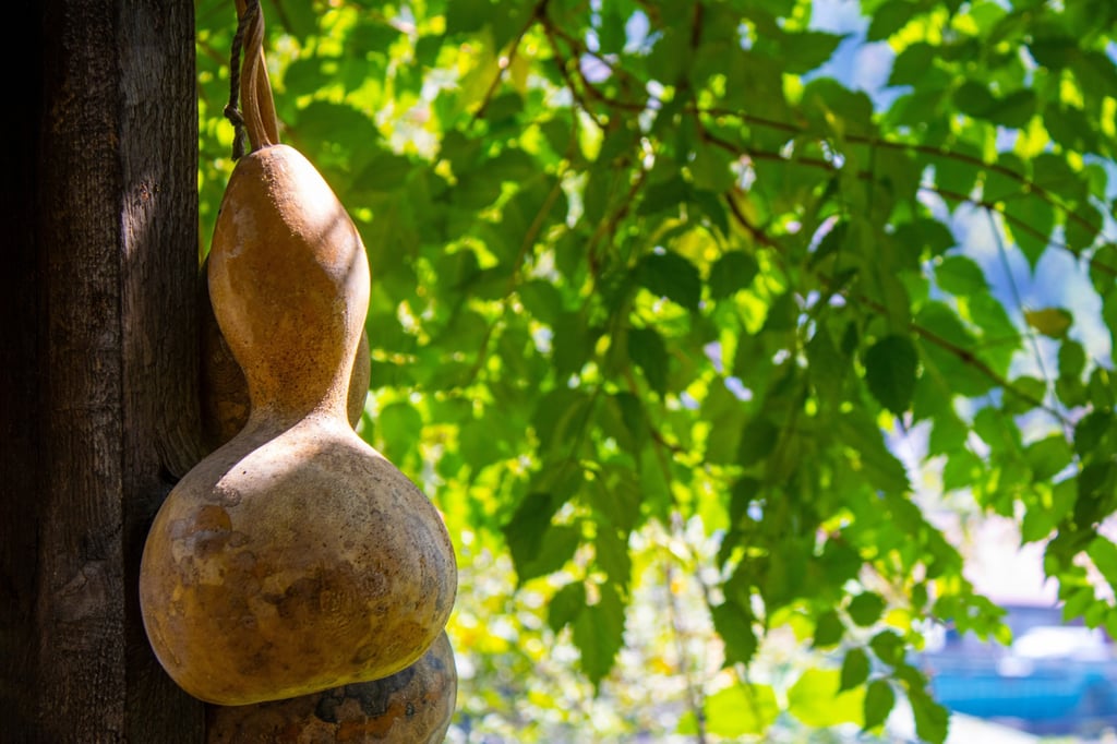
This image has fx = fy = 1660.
What would a ruler say the green leaf located at column 600, row 634 is, lengthwise?
0.3 feet
0.1 feet of clearance, enough for the sunlit leaf located at column 825, row 699? Write 1 for yes and 0 for no.
0
How far off is the dried gourd located at column 353, row 708 from whoever took this picture?
2.8 feet
